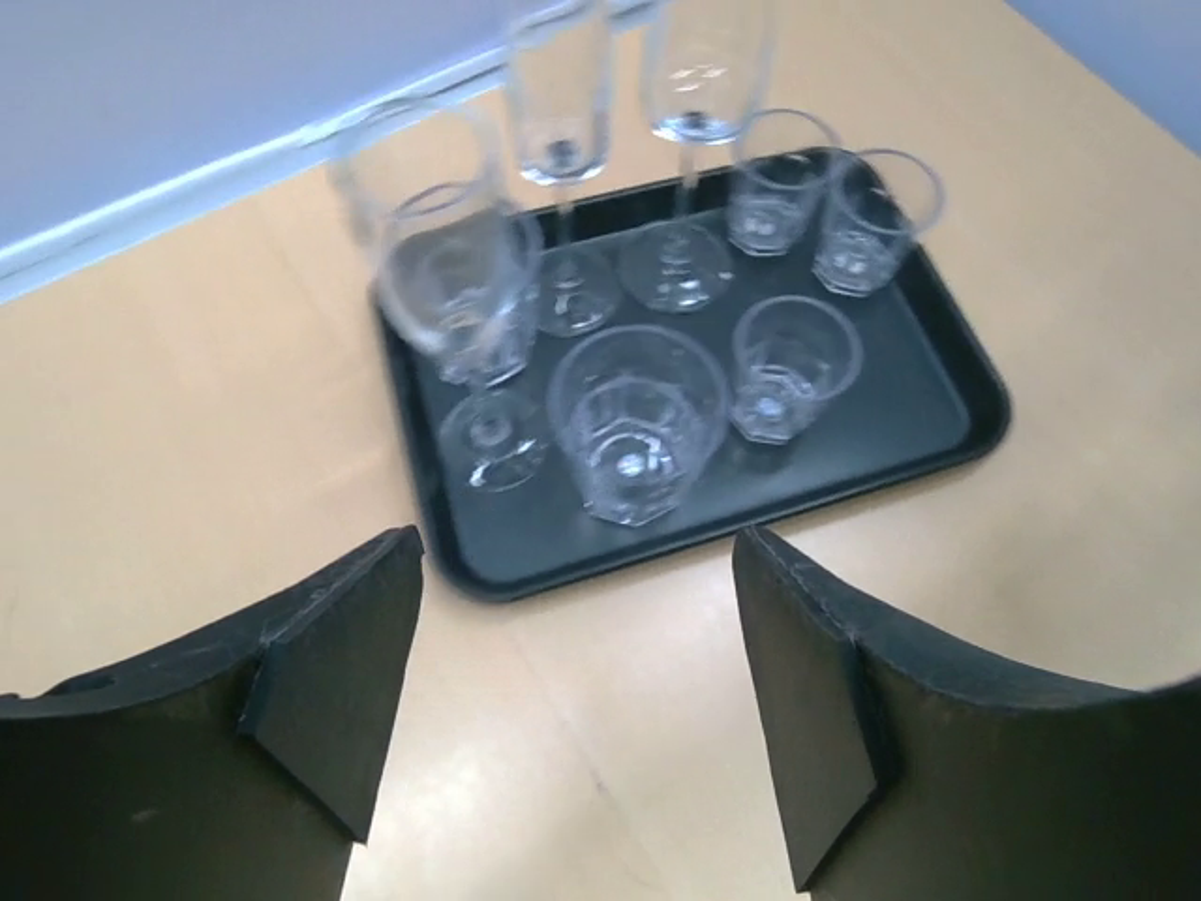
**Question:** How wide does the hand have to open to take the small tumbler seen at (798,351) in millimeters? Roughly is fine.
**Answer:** Approximately 74 millimeters

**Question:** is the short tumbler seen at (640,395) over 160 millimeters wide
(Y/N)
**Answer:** N

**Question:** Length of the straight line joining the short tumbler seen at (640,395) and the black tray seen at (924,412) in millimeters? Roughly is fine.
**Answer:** Approximately 172 millimeters

